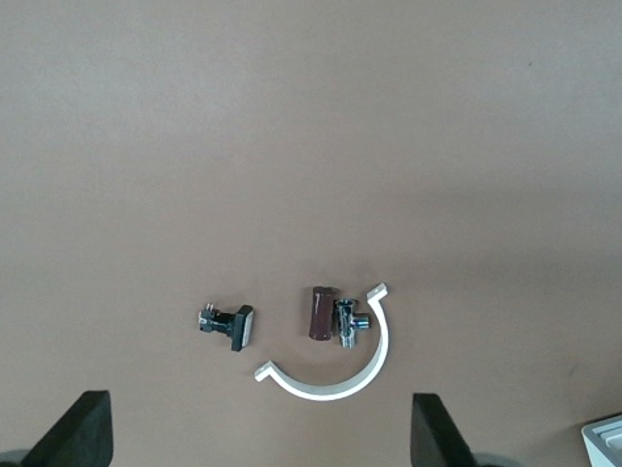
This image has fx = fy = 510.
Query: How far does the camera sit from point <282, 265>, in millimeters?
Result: 631 millimeters
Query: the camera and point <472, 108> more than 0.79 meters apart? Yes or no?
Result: No
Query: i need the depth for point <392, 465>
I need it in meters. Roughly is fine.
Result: 0.69 meters
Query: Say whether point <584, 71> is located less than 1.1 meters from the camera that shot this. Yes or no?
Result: Yes
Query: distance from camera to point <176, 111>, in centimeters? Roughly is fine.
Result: 59 centimeters
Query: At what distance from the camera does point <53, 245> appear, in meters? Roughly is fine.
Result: 0.63 meters
